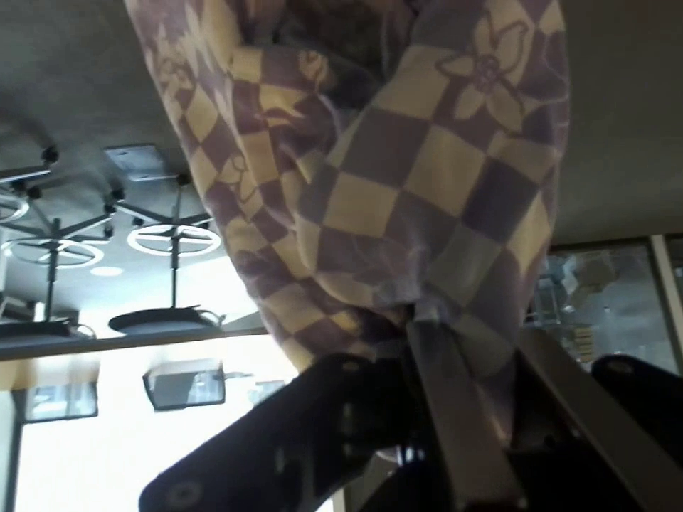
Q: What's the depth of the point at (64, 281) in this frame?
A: Approx. 432.1 centimeters
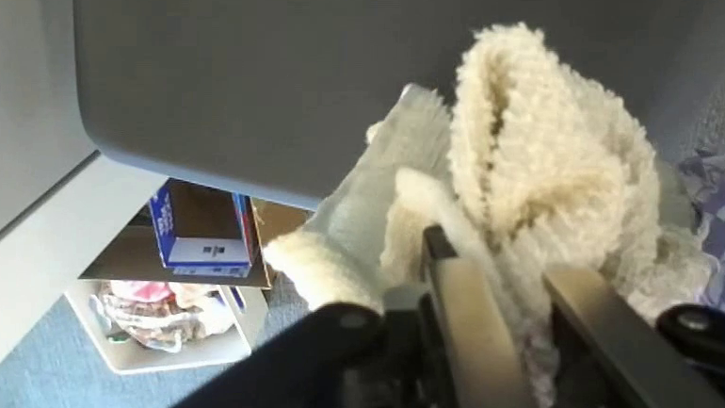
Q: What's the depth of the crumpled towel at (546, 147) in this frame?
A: Approx. 14.5 centimeters
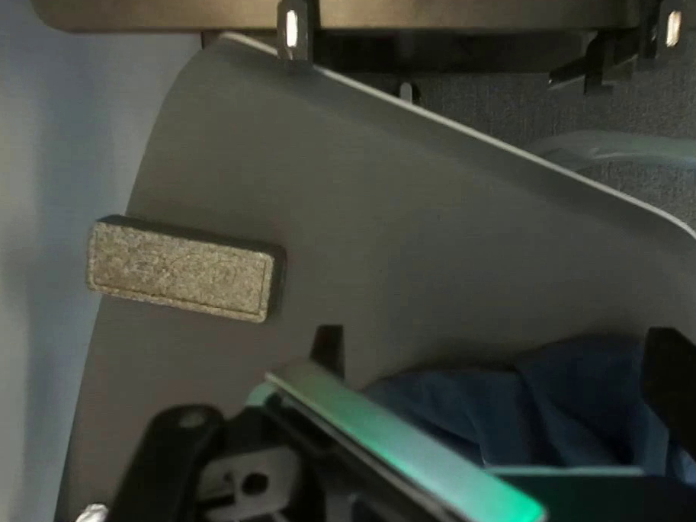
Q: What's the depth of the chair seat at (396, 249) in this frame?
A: Approx. 39.9 centimeters
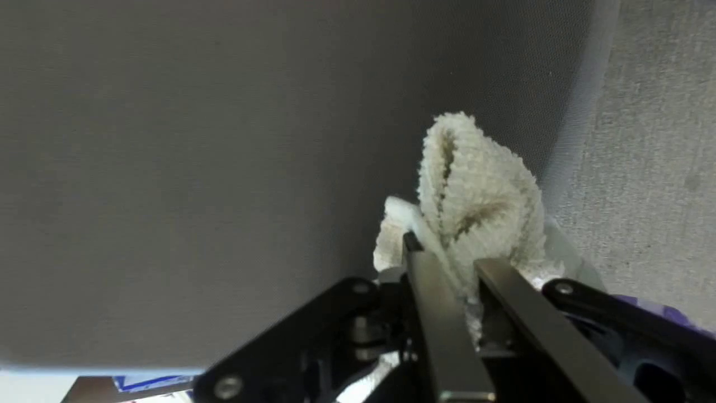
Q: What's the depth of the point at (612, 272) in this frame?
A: Approx. 120.6 centimeters
